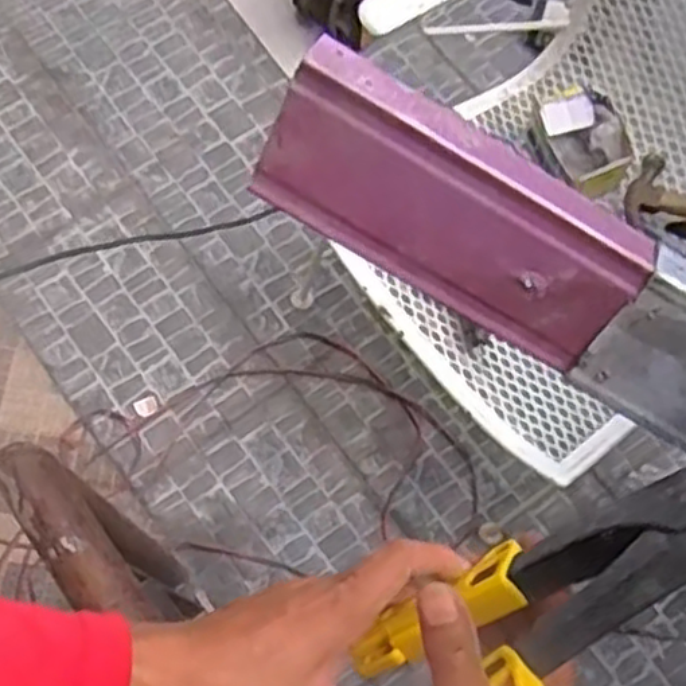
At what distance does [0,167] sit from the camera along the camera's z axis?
1.73 metres

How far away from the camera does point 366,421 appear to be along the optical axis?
59.96 inches

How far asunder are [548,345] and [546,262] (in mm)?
47

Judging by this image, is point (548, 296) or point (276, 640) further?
point (548, 296)

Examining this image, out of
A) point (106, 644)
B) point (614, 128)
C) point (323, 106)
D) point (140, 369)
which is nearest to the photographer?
point (106, 644)

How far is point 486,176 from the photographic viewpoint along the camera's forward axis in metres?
0.41

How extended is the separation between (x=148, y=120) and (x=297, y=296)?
0.47m

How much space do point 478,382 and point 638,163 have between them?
0.40 meters

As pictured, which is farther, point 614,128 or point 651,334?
point 614,128

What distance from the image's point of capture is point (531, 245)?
16.47 inches

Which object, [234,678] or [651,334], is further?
[651,334]

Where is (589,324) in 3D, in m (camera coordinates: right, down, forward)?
(0.118, -0.008, 0.433)

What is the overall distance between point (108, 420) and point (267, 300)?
0.34m

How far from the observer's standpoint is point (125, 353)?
1.58 meters

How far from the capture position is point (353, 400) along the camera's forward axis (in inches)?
60.52

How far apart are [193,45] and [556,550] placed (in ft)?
5.28

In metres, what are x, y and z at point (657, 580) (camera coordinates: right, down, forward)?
(0.126, 0.096, 0.357)

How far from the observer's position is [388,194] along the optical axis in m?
0.42

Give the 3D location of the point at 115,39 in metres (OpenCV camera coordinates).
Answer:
(-0.446, -0.590, 1.847)

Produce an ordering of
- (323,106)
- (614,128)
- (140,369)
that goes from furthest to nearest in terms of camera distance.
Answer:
1. (140,369)
2. (614,128)
3. (323,106)

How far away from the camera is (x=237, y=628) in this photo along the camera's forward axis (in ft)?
1.28

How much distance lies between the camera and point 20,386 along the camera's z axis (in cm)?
154.8

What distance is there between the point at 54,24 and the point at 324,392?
94.8cm
